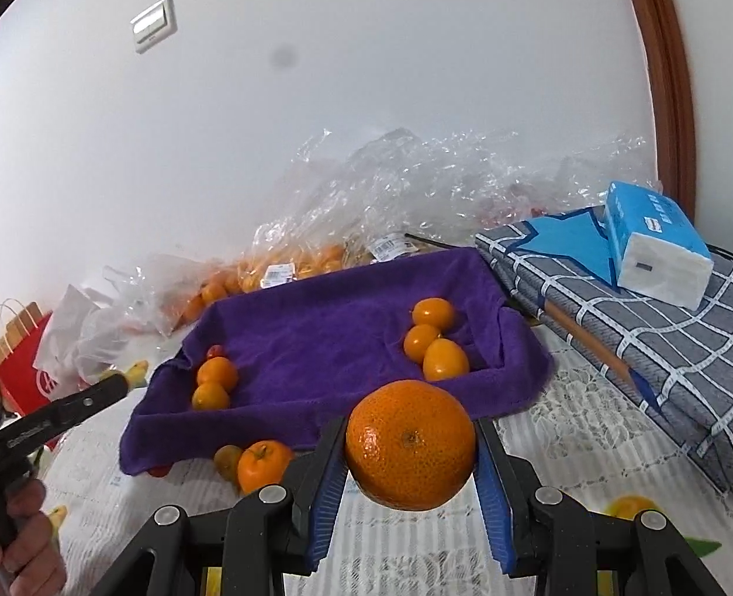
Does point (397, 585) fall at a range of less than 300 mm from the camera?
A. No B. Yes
B.
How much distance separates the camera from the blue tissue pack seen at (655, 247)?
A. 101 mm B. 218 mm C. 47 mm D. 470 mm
B.
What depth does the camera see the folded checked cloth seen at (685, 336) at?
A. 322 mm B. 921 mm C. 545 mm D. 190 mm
D.
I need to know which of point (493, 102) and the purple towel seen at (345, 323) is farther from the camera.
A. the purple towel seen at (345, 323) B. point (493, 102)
B.
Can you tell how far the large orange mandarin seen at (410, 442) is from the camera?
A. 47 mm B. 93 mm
B.
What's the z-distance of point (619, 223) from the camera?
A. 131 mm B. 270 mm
B.
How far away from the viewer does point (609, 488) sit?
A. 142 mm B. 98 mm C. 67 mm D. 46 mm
A.
